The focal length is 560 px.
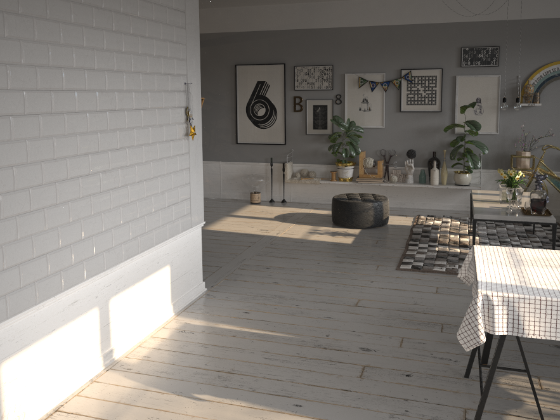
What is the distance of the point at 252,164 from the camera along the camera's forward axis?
8.80m

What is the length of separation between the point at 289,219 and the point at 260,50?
276 cm

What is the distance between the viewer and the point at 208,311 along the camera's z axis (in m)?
4.39

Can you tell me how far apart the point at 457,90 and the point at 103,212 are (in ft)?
18.9

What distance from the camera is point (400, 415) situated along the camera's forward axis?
299 cm

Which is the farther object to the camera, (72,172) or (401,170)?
(401,170)

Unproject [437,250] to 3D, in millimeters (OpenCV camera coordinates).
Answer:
(1644, 422, 5885)

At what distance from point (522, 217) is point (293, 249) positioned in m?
2.31

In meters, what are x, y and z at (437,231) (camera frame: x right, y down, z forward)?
(1.87, 0.26, 6.69)

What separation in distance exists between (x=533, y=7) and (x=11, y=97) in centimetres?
682

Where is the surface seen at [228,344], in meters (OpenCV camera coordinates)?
(-0.34, 0.89, 3.82)

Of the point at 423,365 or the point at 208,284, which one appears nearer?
the point at 423,365

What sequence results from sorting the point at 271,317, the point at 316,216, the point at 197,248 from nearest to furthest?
the point at 271,317, the point at 197,248, the point at 316,216

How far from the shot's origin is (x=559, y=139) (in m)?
7.40

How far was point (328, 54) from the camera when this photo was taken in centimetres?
811

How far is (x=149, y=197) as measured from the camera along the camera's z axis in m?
3.88

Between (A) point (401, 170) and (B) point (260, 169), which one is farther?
(B) point (260, 169)

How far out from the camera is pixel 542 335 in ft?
7.99

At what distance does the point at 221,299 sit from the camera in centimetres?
464

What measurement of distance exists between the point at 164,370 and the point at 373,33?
19.5ft

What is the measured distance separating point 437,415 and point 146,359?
5.84ft

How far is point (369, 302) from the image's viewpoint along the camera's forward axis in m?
4.55

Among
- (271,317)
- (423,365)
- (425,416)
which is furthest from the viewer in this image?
(271,317)
